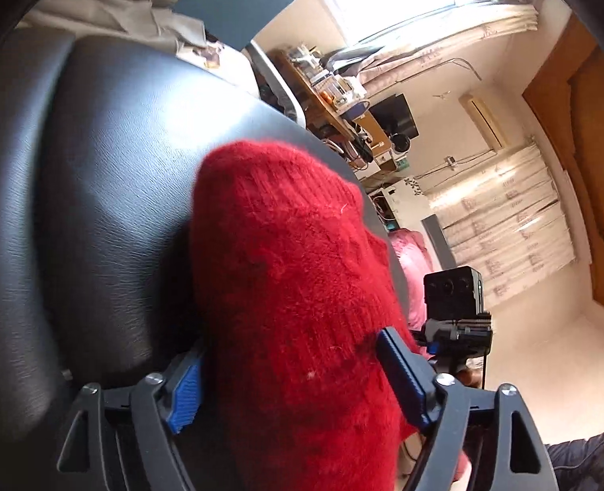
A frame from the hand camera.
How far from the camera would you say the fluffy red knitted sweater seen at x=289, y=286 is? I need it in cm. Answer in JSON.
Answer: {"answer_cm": 10.0}
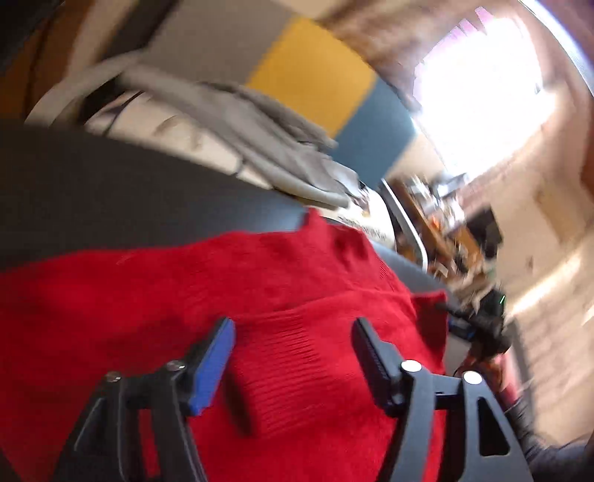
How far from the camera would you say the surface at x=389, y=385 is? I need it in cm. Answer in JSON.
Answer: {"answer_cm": 6.4}
